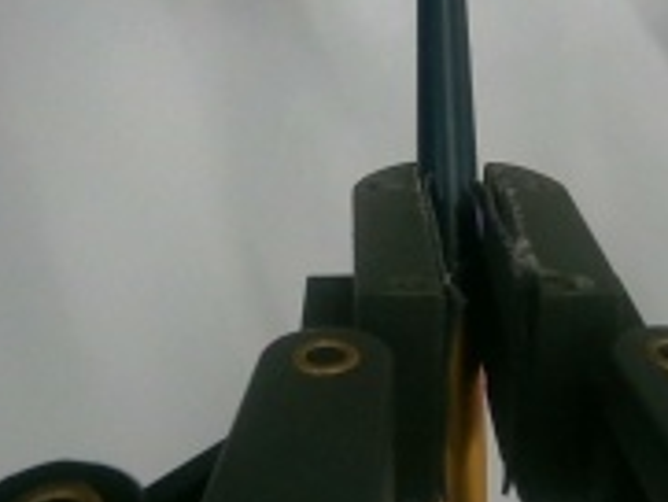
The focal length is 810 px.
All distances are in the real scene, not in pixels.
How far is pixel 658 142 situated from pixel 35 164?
0.162 m

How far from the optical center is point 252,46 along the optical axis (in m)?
0.224

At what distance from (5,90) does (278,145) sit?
7.3 centimetres

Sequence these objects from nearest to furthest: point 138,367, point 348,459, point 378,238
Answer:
point 348,459 < point 378,238 < point 138,367

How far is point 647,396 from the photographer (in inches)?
2.62

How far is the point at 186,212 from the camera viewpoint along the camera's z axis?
19.9 cm

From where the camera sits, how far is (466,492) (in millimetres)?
96

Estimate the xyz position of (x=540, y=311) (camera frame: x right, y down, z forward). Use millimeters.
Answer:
(20, 6, 76)

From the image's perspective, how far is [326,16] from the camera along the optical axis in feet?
0.752

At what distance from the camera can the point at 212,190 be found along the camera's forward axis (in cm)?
20.2

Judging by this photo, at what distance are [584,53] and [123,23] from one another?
13.0 centimetres

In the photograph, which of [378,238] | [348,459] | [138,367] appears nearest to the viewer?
[348,459]

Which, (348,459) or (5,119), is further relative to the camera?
(5,119)

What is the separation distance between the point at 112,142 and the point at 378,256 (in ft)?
0.461

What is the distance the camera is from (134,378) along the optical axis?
179 millimetres

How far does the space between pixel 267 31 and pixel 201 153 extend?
0.044 m

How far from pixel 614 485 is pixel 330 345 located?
0.030 m

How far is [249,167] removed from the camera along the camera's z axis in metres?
0.205

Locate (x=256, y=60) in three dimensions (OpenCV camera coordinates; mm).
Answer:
(-21, -52, 222)

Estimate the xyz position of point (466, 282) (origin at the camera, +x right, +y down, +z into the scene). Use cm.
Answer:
(1.6, 0.4, 9.7)

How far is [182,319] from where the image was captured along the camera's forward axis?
0.611 ft

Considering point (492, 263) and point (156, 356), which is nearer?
point (492, 263)

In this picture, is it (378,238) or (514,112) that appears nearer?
(378,238)
